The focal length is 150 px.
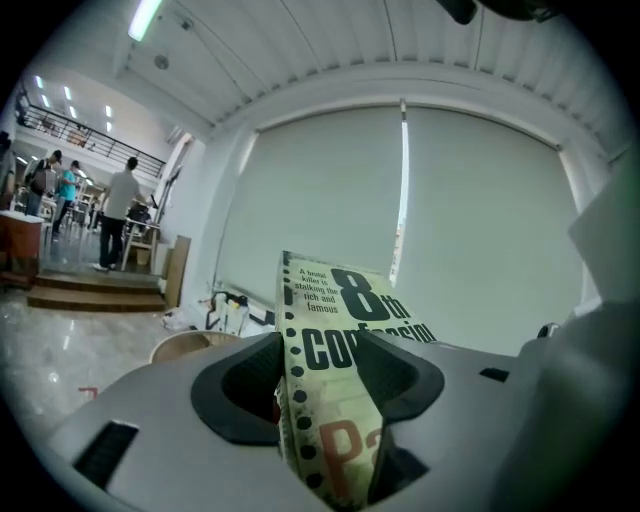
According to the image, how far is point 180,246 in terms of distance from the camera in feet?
5.395

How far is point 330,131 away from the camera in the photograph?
1137 millimetres

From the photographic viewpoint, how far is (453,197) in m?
0.710

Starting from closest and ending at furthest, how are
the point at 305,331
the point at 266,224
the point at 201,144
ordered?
the point at 305,331 < the point at 266,224 < the point at 201,144

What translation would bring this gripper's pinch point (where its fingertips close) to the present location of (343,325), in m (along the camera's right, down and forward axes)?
(0.014, 0.007, 0.015)

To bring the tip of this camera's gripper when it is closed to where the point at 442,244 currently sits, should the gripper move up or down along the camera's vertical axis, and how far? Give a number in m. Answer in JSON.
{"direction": "up", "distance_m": 0.122}

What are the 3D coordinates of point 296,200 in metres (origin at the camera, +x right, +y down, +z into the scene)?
(-0.172, -0.452, 1.170)

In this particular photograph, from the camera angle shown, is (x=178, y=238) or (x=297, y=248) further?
(x=178, y=238)

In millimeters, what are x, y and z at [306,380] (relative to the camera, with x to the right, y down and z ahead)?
(-8, 86, 87)

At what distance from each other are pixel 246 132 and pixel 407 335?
236.8 cm

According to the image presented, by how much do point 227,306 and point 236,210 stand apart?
103.1 cm

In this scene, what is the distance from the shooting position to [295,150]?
1272 mm

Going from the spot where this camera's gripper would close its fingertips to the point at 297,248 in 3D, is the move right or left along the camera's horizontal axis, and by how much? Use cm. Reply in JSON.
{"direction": "left", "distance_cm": 15.7}

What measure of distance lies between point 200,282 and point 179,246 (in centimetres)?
78.6

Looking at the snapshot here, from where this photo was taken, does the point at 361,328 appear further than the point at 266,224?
No

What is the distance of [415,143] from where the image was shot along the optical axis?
825 mm

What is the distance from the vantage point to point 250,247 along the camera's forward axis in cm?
132.6

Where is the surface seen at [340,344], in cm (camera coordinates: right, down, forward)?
(1.8, 7.2, 11.2)

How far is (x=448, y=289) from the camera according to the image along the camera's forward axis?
0.681 m

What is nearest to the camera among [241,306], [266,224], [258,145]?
[241,306]

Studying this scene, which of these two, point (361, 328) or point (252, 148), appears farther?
point (252, 148)

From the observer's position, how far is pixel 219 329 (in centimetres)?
105.2

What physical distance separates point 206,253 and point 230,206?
0.606 m

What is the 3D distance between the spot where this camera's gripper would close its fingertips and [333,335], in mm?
14

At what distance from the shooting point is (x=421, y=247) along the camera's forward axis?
77.1 centimetres

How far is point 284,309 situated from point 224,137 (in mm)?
2713

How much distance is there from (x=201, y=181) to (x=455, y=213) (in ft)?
8.986
